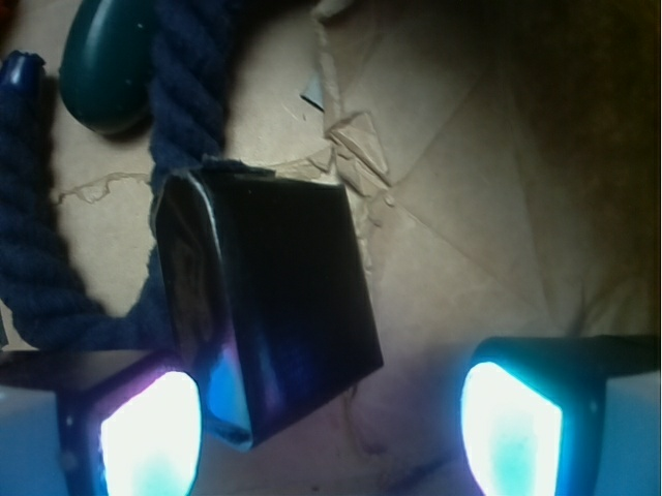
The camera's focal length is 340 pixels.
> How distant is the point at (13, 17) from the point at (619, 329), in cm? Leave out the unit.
20.1
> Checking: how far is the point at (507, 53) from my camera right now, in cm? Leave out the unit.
9.2
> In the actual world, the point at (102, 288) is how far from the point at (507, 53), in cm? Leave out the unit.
13.2
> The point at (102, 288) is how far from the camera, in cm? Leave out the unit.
9.2
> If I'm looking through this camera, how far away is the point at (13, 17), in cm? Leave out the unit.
9.2
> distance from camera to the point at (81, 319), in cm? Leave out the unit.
8.3
